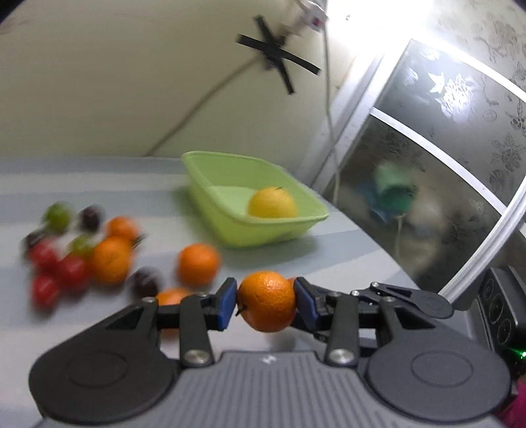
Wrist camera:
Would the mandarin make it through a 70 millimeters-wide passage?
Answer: Yep
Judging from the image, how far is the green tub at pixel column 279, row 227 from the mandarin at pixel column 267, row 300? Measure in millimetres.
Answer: 168
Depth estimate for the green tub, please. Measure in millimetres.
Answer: 285
